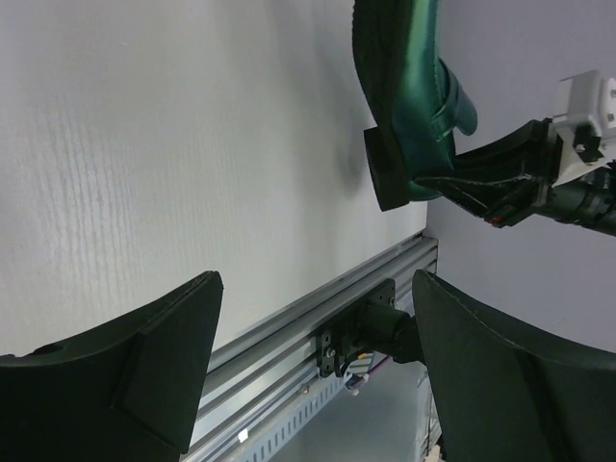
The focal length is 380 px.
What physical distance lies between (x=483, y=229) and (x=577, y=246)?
14.8 centimetres

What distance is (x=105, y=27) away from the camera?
0.218 m

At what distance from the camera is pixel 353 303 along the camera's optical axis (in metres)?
0.509

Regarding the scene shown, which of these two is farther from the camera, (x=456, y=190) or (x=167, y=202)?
(x=456, y=190)

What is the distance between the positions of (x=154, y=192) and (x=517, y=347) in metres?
0.244

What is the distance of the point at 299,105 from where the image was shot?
1.199 ft

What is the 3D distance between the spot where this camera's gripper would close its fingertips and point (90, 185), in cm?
16.2

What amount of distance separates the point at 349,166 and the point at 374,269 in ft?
0.608

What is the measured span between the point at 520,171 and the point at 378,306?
10.57 inches

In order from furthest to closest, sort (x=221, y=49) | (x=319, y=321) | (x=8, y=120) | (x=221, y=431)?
1. (x=319, y=321)
2. (x=221, y=431)
3. (x=221, y=49)
4. (x=8, y=120)

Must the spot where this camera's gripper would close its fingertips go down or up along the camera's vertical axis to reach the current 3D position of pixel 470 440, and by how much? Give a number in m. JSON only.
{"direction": "down", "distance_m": 0.033}

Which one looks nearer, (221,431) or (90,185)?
(90,185)

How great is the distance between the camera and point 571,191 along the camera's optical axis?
316 millimetres

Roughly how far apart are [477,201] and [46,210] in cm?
35.0

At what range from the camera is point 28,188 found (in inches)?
7.89

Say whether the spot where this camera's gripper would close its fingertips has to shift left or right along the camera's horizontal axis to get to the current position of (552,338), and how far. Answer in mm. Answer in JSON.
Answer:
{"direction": "right", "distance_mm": 51}

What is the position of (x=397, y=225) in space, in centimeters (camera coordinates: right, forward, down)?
(13.3, 59.7, -0.9)

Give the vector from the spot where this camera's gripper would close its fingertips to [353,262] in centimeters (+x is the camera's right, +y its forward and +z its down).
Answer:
(5.4, 35.4, 2.2)

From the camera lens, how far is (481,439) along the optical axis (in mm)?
85

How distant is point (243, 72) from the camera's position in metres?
0.304

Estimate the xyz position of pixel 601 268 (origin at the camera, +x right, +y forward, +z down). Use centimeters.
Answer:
(47.0, 60.7, 5.9)

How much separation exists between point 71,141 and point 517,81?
25.86 inches

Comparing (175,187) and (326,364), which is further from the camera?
(326,364)

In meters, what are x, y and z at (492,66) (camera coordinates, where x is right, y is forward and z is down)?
(0.305, 0.633, -0.280)

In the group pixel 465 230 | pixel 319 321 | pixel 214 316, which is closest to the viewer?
pixel 214 316

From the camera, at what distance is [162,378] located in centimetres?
9.3

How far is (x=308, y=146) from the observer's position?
387 mm
